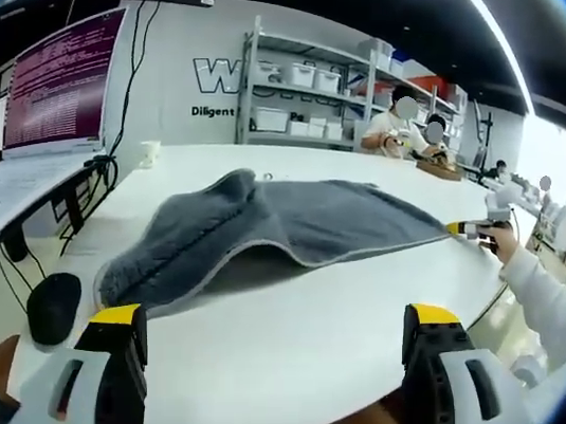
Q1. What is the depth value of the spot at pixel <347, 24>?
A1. Approx. 8.0 ft.

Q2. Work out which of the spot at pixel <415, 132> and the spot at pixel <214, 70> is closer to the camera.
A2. The spot at pixel <415, 132>.

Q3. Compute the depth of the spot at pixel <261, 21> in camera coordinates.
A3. Approx. 6.9 ft.

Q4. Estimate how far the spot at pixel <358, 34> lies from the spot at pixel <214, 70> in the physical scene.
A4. Approx. 7.7 ft.

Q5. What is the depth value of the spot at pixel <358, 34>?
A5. Approx. 8.4 ft.

